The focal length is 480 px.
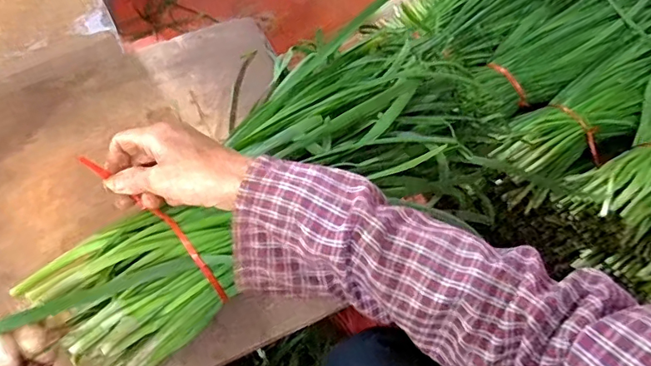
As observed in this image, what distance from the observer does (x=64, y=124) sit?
554 millimetres

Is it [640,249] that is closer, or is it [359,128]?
[359,128]

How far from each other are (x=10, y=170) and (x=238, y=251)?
34.0 cm

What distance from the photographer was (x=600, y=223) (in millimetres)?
616

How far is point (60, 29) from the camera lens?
62.8cm

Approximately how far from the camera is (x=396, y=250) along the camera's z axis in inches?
12.85

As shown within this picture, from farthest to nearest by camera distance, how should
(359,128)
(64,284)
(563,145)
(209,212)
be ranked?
(563,145)
(359,128)
(209,212)
(64,284)

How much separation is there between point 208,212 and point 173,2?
1.051 meters

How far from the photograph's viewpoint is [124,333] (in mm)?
339

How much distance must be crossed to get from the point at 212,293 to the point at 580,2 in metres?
0.714

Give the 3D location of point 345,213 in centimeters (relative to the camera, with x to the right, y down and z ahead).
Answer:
(1.3, 2.1, 33.4)

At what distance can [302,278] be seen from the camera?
0.365 metres

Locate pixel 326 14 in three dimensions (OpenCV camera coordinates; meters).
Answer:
(0.001, -0.411, 1.176)

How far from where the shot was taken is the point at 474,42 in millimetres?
761

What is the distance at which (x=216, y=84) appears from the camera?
0.585 metres

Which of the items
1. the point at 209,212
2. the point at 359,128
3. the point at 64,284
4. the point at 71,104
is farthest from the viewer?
the point at 71,104

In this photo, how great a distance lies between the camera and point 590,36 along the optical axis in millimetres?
703

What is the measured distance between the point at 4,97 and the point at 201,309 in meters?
0.422

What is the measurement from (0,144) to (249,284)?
387 millimetres

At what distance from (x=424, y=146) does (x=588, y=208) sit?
0.286m

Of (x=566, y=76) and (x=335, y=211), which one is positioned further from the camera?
(x=566, y=76)

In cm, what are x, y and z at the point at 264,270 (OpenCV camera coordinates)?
(-4.6, 6.5, 35.5)

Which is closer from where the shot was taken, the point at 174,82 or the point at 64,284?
the point at 64,284
